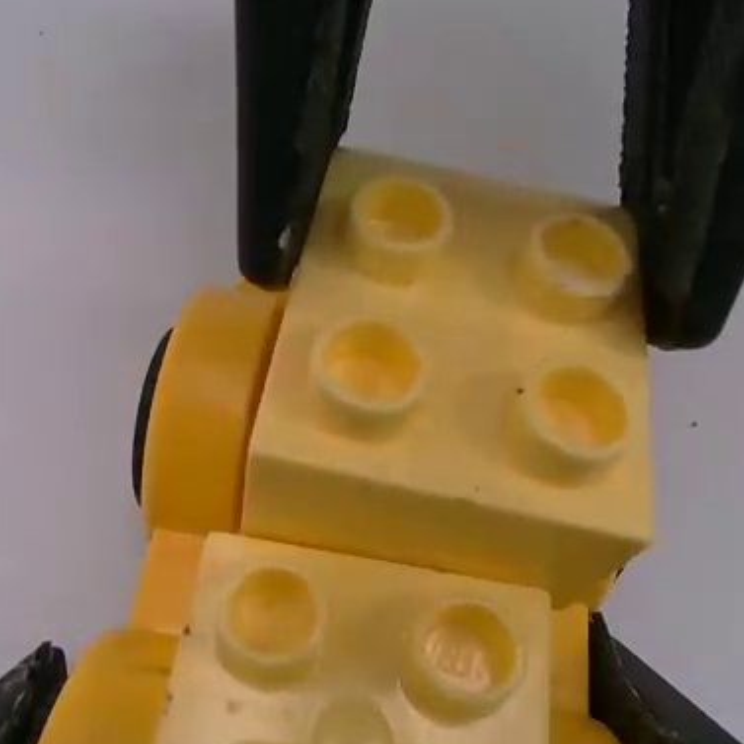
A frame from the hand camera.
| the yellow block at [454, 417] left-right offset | Right 13 millimeters |
